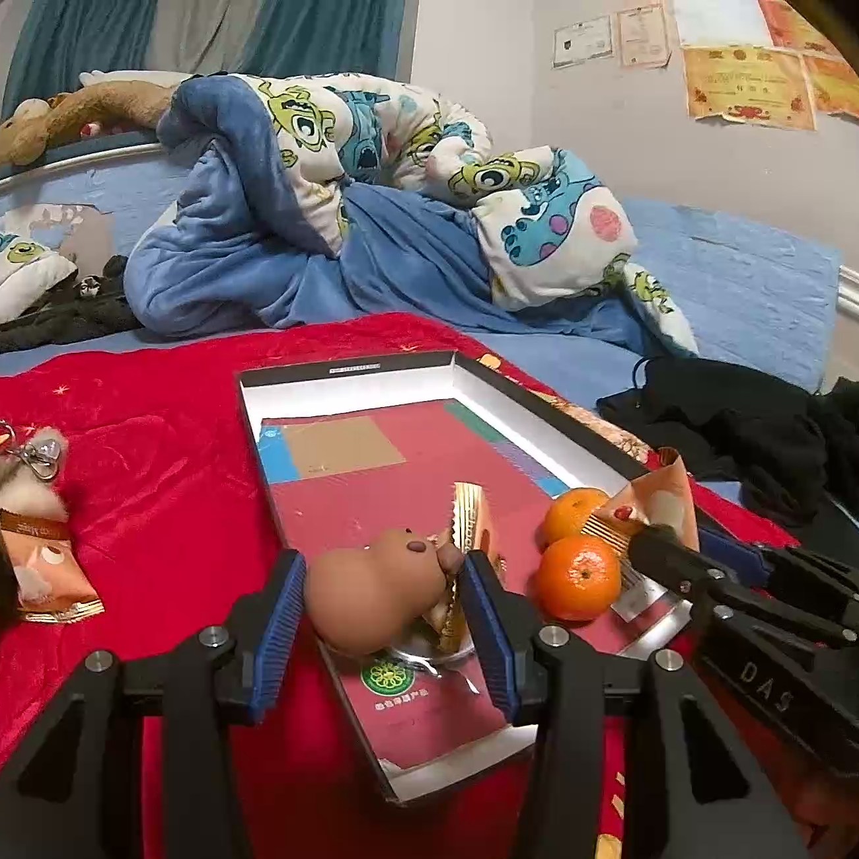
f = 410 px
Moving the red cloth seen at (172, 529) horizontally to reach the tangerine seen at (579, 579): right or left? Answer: right
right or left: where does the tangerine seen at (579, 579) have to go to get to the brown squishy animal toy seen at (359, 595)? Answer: left
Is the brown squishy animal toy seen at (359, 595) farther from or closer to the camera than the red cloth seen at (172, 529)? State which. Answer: closer
